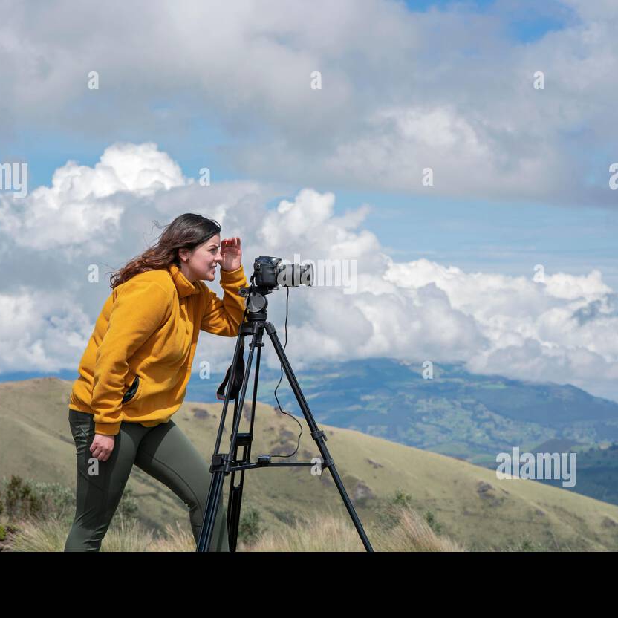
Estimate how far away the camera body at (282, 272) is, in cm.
500.0
